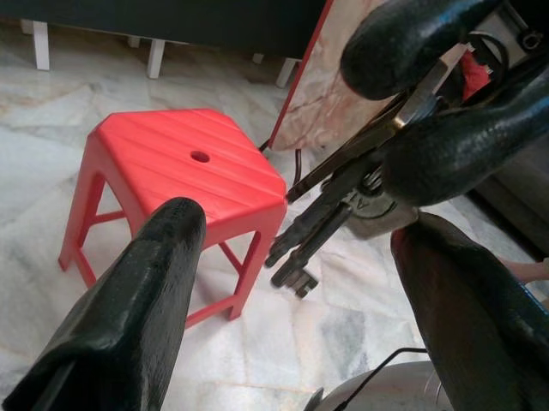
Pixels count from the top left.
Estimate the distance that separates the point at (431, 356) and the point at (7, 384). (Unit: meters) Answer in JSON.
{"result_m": 0.832}
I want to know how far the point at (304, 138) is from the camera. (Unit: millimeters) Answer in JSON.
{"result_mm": 1130}
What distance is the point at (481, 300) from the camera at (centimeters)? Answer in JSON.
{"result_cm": 6.4}
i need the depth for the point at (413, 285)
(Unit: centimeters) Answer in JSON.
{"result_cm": 8.9}
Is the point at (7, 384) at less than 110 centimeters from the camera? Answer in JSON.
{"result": true}
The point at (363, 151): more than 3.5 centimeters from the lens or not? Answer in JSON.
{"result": true}
